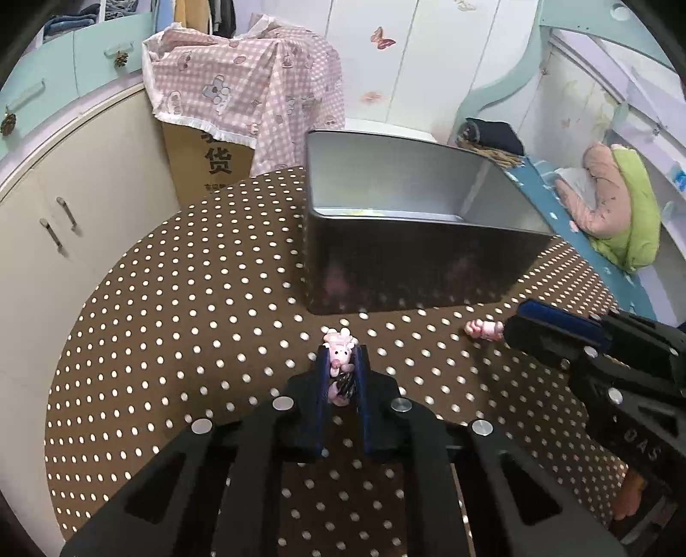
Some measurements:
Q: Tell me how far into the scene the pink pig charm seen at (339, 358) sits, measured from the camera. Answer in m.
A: Approx. 0.123 meters
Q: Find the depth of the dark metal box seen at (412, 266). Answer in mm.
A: Approx. 120 millimeters
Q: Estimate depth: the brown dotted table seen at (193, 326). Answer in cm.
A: Approx. 13.2 centimeters
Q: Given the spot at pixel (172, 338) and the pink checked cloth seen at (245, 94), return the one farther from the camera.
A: The pink checked cloth seen at (245, 94)
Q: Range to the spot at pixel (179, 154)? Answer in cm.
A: Approx. 70.7 centimeters
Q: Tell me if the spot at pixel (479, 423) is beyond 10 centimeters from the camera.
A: No
